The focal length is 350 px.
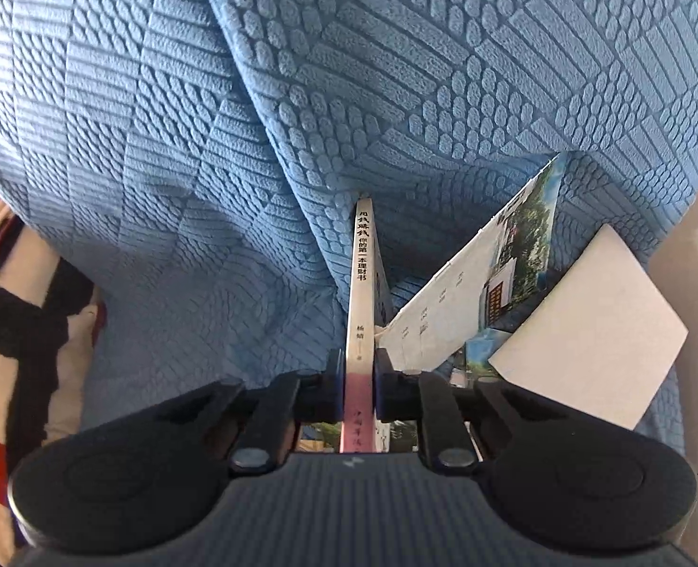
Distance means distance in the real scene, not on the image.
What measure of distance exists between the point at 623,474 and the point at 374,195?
0.677 feet

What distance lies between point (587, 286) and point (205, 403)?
31.4cm

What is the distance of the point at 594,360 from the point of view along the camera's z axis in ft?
0.848

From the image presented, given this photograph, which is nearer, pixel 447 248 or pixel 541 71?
pixel 541 71

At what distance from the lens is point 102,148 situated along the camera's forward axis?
220mm

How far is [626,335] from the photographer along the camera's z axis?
25.0 centimetres

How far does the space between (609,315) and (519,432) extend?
0.283 meters

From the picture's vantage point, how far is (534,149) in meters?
0.190

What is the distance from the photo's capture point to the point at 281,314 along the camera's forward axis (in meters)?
0.359

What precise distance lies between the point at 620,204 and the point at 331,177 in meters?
0.244

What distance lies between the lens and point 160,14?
0.413ft

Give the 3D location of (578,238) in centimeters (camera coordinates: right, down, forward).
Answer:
(21.0, -4.0, 27.2)

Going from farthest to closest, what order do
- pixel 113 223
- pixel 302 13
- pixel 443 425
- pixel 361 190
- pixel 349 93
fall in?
1. pixel 113 223
2. pixel 361 190
3. pixel 349 93
4. pixel 302 13
5. pixel 443 425

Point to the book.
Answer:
[362, 282]

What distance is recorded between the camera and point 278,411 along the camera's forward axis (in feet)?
0.244

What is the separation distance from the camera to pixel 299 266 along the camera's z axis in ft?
1.083

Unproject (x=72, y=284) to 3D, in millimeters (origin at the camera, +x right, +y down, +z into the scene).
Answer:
(-362, 3, 355)

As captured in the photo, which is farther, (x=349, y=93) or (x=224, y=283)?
(x=224, y=283)

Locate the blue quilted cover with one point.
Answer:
[207, 146]
